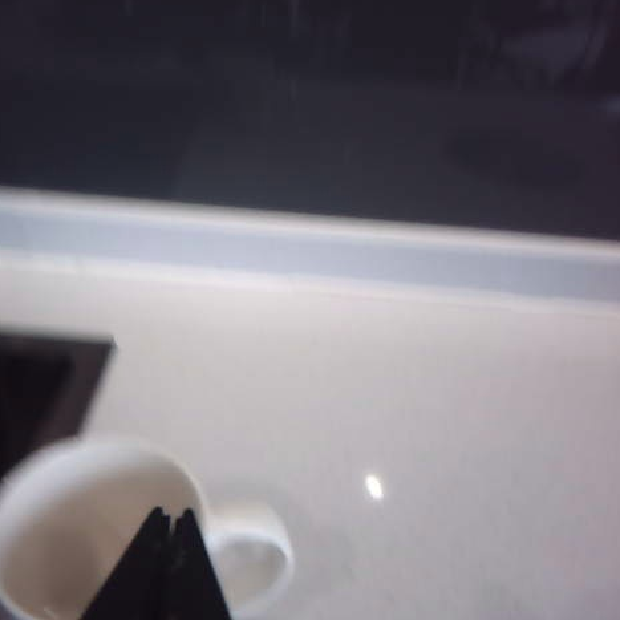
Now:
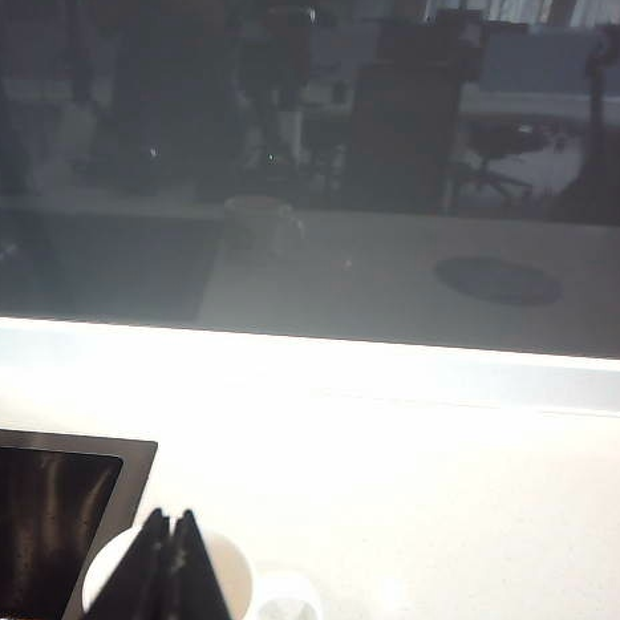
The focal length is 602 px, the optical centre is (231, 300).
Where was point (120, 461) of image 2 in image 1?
[69, 360]
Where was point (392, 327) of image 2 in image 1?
[392, 210]
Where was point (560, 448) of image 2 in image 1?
[578, 349]
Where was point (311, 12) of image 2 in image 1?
out of view
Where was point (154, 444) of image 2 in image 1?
[111, 342]
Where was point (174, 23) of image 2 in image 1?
out of view
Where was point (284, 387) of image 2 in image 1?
[265, 279]
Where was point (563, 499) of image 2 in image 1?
[580, 408]
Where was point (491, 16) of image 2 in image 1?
out of view
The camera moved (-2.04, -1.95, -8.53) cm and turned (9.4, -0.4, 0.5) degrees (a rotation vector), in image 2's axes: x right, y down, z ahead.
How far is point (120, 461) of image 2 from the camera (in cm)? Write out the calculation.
In image 1: (69, 360)
Lens distortion: small
Corrected for the turn = (69, 360) rotated by (-9.4, 0.4, -0.5) degrees = (70, 464)
Parallax in x = 70 − 120 = -50 px
Pixels from centre = 70 − 231 = -161 px
Depth = (focal length × move right − pixels from centre × move ahead) / parallax = (602 × (-2.04) − (-161) × (-8.53)) / (-50) = (-1228.08 − 1373.33) / (-50) = -2601.41 / (-50) = 52.0 cm
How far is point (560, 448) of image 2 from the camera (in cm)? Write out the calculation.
In image 1: (578, 349)
Lens distortion: small
Corrected for the turn = (578, 349) rotated by (-9.4, 0.4, -0.5) degrees = (594, 448)
Parallax in x = 594 − 560 = 34 px
Pixels from centre = 594 − 231 = 363 px
Depth = (focal length × move right − pixels from centre × move ahead) / parallax = (602 × (-2.04) − 363 × (-8.53)) / 34 = (-1228.08 − (-3096.39)) / 34 = 1868.31 / 34 = 55.0 cm
